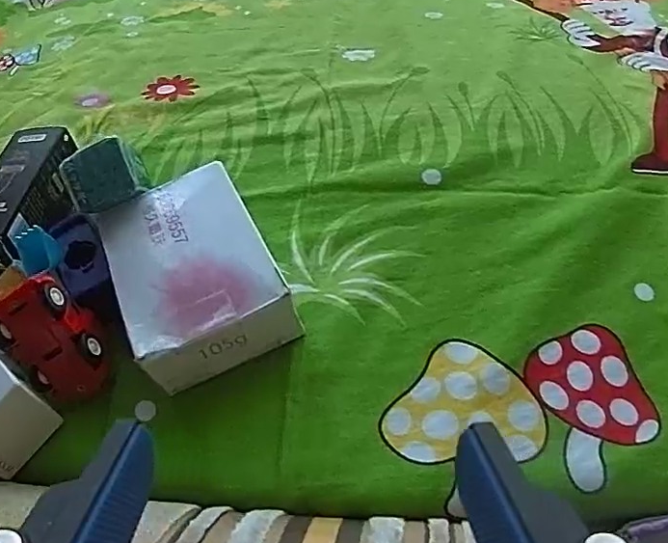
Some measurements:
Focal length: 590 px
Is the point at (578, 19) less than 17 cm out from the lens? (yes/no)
no
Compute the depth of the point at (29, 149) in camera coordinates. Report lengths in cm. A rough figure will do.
29 cm
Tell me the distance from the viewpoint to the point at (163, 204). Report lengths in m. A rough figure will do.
0.26 m
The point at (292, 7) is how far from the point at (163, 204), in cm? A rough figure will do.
25 cm
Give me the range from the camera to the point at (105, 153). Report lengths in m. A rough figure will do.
0.25 m
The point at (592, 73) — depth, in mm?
349 mm
